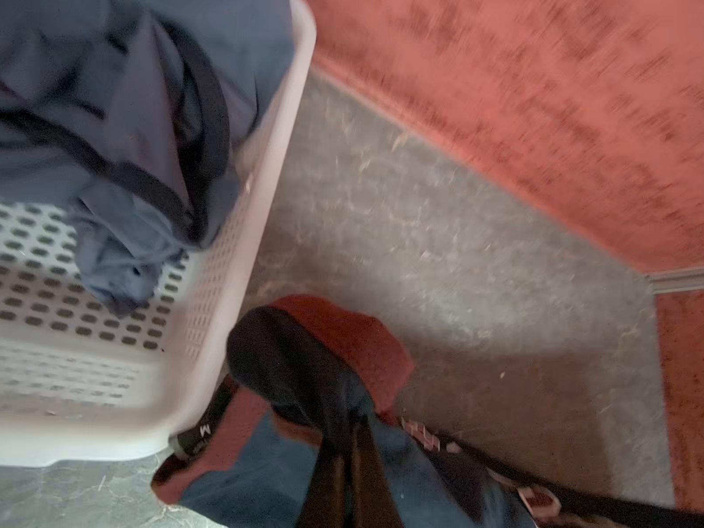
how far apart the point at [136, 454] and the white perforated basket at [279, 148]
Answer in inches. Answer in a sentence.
Measured point to point, the point at [136, 454] and the white perforated basket at [279, 148] are 8 inches apart.

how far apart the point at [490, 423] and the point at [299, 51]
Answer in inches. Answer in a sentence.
Measured point to point, the point at [490, 423] and the point at [299, 51] are 18 inches apart.

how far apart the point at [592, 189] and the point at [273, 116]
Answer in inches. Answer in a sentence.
Measured point to point, the point at [592, 189] and the point at [273, 116] are 21 inches apart.

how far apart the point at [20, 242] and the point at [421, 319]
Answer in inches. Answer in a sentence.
Measured point to point, the point at [20, 242] and the point at [421, 319] are 15 inches apart.

